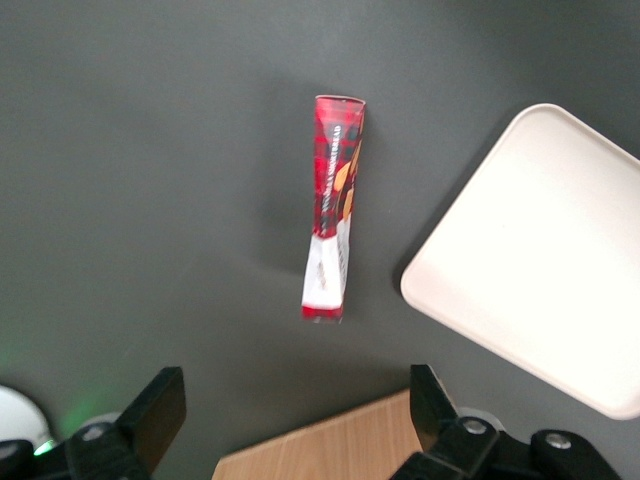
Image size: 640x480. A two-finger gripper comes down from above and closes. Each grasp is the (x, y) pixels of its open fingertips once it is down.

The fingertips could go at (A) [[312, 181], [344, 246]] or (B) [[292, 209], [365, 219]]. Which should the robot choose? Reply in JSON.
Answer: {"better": "B", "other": "too_narrow"}

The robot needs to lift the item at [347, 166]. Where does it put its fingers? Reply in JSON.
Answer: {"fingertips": [[304, 211], [352, 216]]}

